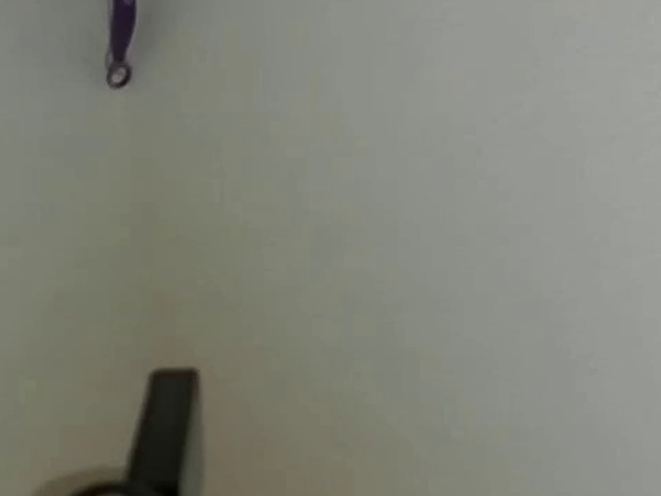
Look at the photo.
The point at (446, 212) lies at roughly 109 centimeters from the camera.
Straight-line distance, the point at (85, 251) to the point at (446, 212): 58 centimeters.
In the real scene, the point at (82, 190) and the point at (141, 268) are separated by 15 centimeters, point to point.
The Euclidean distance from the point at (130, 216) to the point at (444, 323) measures 56 centimeters.
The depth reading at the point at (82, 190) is 142 centimeters.
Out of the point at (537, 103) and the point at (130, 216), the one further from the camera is the point at (130, 216).
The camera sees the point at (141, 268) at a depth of 150 centimeters.
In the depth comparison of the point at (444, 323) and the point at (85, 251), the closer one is the point at (444, 323).
